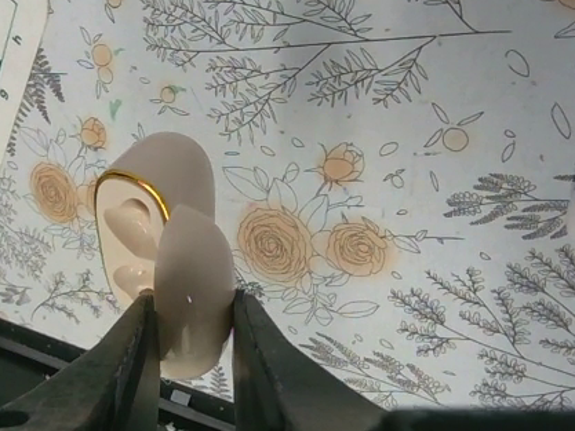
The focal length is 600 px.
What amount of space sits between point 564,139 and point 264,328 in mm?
152

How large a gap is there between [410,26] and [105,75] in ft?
0.50

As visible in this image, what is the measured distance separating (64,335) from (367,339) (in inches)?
8.71

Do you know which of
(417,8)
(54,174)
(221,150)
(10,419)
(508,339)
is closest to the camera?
(10,419)

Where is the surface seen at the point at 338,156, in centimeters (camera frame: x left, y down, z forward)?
(-2.0, -2.5, 26.0)

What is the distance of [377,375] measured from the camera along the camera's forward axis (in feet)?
0.96

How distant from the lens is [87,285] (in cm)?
36.4

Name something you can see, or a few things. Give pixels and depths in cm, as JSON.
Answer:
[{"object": "open beige charging case", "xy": [150, 208], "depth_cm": 13.6}]

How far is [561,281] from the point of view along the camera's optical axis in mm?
240

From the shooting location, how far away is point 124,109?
0.30 meters

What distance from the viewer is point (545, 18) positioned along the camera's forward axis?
0.691 feet

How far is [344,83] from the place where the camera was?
0.25 m

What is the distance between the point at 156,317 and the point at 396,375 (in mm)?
187

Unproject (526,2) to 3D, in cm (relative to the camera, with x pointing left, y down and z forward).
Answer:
(-7.7, -7.0, 21.1)

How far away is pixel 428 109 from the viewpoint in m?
0.24

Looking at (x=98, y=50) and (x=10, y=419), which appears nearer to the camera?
(x=10, y=419)

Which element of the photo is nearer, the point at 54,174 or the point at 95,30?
the point at 95,30

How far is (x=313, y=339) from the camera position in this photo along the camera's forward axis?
301 mm
